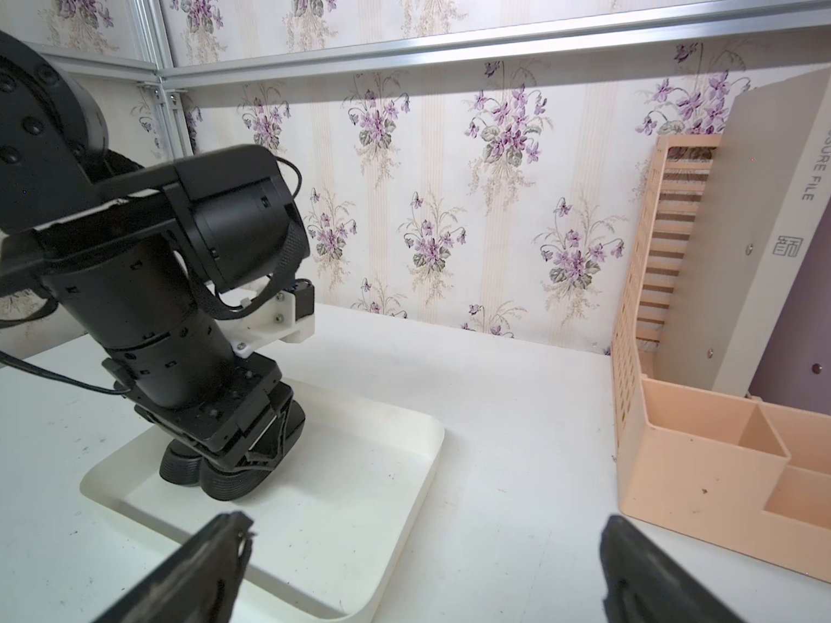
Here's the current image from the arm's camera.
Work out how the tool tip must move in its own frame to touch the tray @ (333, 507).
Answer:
Left 7.0 cm, then down 18.9 cm, then forward 15.7 cm.
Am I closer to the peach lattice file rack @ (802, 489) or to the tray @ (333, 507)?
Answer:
The tray.
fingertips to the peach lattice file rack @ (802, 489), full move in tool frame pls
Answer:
Right 28.2 cm, then down 13.0 cm, then forward 12.8 cm.
